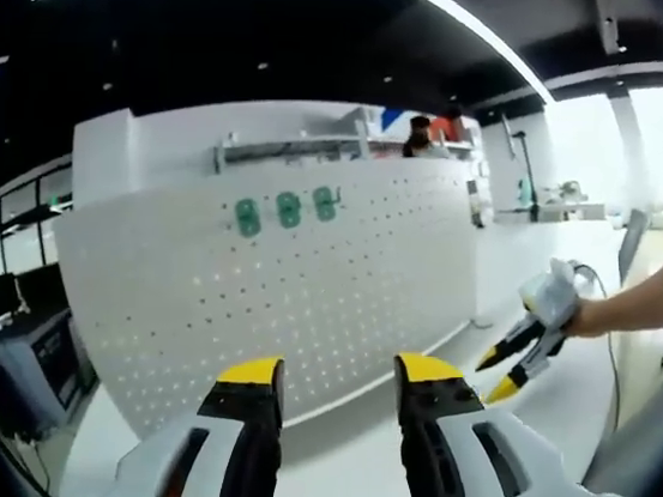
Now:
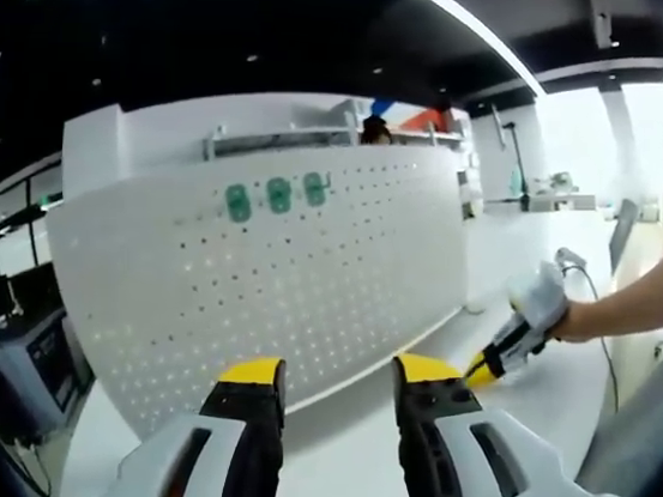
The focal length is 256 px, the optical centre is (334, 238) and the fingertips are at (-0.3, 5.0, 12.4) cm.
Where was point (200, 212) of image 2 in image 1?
[210, 225]
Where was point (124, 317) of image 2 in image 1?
[131, 327]
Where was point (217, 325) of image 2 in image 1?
[224, 337]
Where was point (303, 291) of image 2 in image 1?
[312, 306]
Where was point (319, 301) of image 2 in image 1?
[327, 315]
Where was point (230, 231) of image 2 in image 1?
[239, 245]
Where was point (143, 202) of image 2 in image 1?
[152, 215]
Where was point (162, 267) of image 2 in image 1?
[170, 280]
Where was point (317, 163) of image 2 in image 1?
[327, 177]
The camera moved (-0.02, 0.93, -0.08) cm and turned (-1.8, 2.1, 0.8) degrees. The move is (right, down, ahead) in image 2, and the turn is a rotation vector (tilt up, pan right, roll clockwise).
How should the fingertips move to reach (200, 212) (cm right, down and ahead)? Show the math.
Match in image 1: (210, 225)
Lens distortion: too large to triangulate
Depth by eye ≈ 26.4 cm
Right of the camera ≈ -15.4 cm
Down from the camera ≈ -3.0 cm
Offset = (right, down, depth) − fingertips = (-15.4, -3.0, 26.4) − (-0.3, 5.0, 12.4) = (-15.1, -8.0, 14.0) cm
Between the fingers? no
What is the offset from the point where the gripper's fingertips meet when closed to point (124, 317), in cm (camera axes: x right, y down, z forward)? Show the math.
Match in image 1: (131, 327)
Lens distortion: too large to triangulate
Depth by eye ≈ 21.4 cm
Right of the camera ≈ -25.0 cm
Down from the camera ≈ 9.4 cm
Offset = (right, down, depth) − fingertips = (-25.0, 9.4, 21.4) − (-0.3, 5.0, 12.4) = (-24.7, 4.4, 9.0) cm
Between the fingers? no
